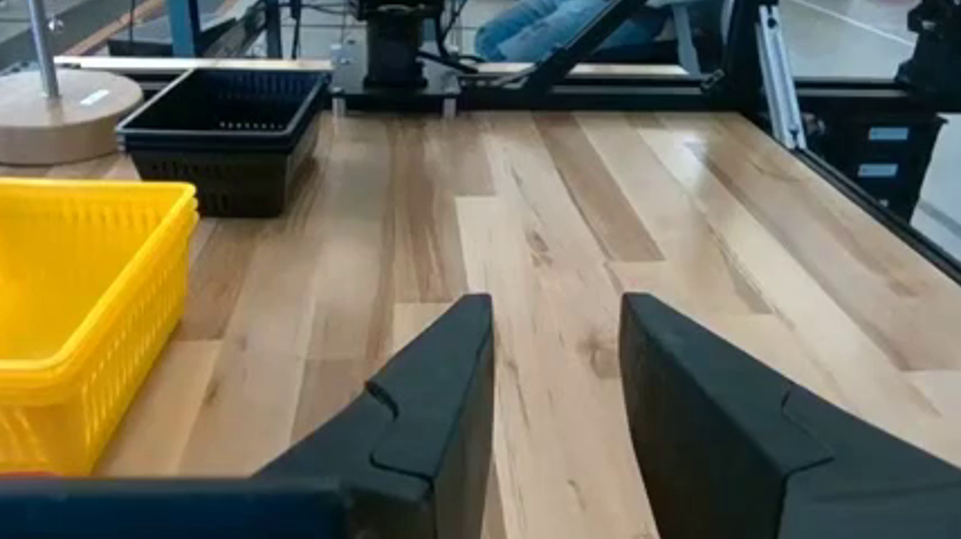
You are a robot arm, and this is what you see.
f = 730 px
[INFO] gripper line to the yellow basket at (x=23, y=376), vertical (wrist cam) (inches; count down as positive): 3
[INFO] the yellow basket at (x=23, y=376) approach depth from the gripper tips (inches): 4
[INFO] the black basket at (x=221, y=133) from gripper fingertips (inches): 17
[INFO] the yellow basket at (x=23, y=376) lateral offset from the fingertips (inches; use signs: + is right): -7
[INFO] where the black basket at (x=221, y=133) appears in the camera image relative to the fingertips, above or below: above
